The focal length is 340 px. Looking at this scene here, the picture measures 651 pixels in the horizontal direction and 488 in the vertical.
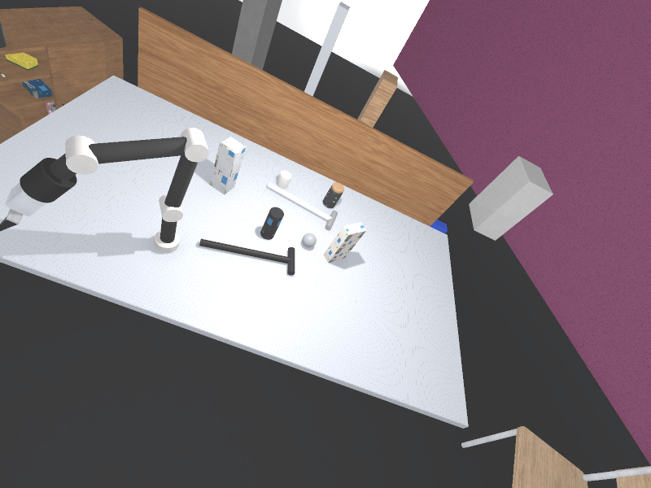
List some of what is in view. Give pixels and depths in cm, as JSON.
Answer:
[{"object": "hammer", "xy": [306, 206], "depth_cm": 146.1}, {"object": "box", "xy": [227, 165], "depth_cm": 123.9}]

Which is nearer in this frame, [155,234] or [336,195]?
[155,234]

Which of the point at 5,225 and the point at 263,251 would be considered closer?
the point at 5,225

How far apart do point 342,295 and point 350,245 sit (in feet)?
0.64

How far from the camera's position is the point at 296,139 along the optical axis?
1.81 m

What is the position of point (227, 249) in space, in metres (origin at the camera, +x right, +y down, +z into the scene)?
(-0.336, 0.018, 1.168)

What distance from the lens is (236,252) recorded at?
1.18 m

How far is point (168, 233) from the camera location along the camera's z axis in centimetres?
103.4

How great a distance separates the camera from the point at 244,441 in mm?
1636

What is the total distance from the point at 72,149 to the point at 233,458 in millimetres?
1479

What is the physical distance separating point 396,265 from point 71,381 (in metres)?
1.52

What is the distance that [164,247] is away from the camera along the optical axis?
106.3 cm

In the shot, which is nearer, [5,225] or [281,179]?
[5,225]

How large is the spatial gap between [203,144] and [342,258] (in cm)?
73.9

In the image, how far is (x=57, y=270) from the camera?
0.93m

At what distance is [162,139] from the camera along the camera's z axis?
0.79 metres

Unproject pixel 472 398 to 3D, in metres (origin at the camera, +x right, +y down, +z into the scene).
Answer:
(1.007, 1.058, 2.337)

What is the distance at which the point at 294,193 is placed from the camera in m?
1.51
